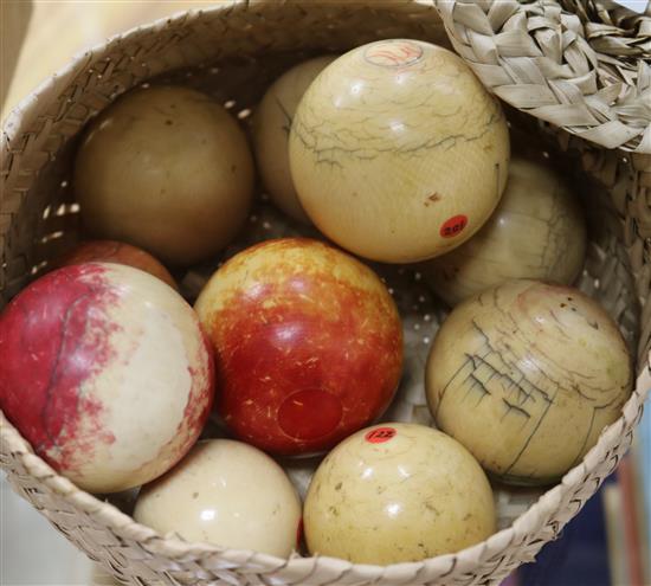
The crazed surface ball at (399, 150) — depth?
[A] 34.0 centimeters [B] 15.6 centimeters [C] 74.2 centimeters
A
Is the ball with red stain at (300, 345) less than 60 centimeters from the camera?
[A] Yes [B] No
A
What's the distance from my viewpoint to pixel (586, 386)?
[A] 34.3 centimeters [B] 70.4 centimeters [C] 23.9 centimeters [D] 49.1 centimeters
A
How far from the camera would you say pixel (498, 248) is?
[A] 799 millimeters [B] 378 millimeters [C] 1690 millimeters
B
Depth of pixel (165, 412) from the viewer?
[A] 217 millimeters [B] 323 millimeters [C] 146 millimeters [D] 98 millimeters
B
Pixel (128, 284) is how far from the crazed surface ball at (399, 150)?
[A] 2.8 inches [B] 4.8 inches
A
